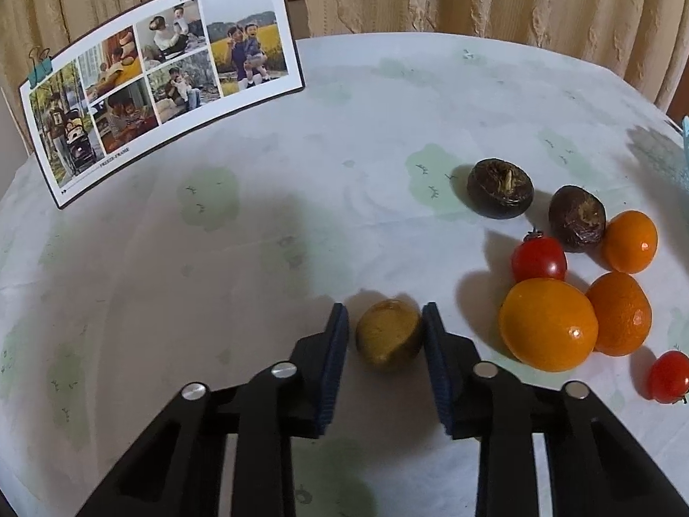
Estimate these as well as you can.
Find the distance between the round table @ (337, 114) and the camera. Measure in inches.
9.6 in
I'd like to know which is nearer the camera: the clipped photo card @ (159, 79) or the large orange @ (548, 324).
The large orange
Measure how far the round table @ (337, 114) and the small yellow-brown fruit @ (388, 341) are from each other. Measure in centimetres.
20.0 cm
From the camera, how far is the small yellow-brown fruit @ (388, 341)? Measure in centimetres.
10.7 cm
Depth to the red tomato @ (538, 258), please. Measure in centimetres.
12.7 cm
